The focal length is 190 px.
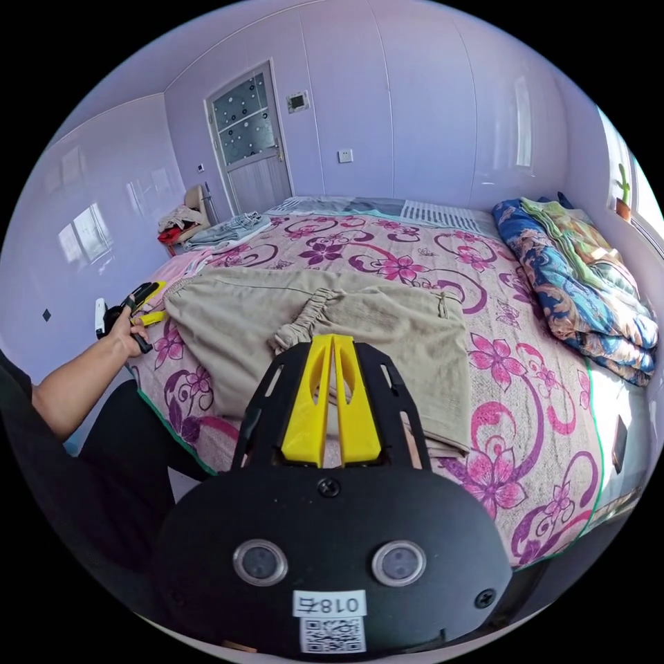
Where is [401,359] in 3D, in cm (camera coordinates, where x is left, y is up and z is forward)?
(-10.8, -3.4, 29.8)

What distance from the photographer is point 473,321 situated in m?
0.37

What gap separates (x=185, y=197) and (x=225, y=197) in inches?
29.50

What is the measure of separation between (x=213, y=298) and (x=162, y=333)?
192mm

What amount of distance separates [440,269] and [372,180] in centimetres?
116.8

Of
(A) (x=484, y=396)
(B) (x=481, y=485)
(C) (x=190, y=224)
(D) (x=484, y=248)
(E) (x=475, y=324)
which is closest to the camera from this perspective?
(B) (x=481, y=485)

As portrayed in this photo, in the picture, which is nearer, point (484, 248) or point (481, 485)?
point (481, 485)

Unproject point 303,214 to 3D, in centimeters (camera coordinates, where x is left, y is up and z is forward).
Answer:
(18.0, 72.7, 100.9)

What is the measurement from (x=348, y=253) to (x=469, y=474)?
635mm

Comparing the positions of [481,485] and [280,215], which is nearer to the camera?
[481,485]

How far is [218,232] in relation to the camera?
73.7cm

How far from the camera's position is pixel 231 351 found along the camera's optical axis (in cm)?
31.7

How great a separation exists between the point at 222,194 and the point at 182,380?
2.38 m

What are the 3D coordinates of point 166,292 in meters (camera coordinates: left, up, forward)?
(0.507, 0.139, 0.450)

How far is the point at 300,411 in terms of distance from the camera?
74 mm

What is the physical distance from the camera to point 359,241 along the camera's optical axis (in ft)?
2.16

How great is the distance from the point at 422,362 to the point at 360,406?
253mm

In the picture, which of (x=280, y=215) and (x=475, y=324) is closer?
(x=475, y=324)

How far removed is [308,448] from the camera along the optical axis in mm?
61

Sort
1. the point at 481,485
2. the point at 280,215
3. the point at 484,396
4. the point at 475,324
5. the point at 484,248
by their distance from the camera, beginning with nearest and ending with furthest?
the point at 481,485
the point at 484,396
the point at 475,324
the point at 484,248
the point at 280,215

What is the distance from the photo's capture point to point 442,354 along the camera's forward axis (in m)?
0.29

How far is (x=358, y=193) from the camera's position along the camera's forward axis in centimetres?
127.0

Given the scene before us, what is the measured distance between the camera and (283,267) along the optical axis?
59.7 centimetres
